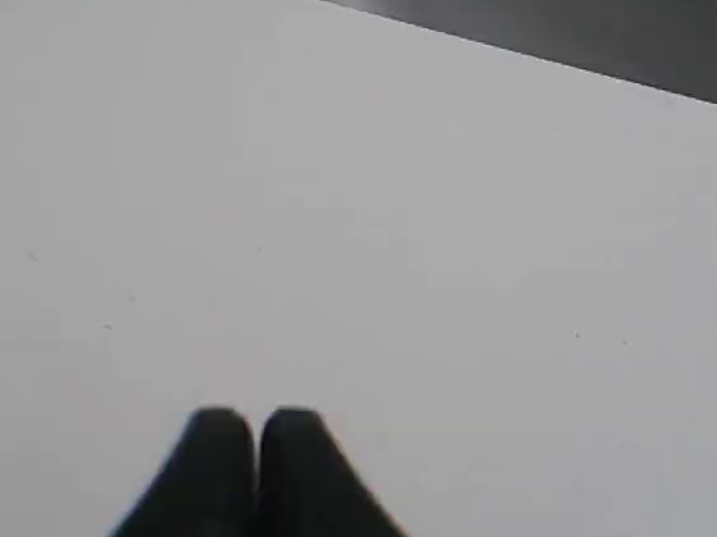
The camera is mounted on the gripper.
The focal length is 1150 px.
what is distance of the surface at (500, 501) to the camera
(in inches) 15.3 inches
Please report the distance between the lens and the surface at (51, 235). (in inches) 17.2 inches
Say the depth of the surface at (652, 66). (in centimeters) 104.9 centimeters
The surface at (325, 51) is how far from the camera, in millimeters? 661 millimeters
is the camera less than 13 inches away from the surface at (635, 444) no
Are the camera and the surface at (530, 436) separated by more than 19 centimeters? yes
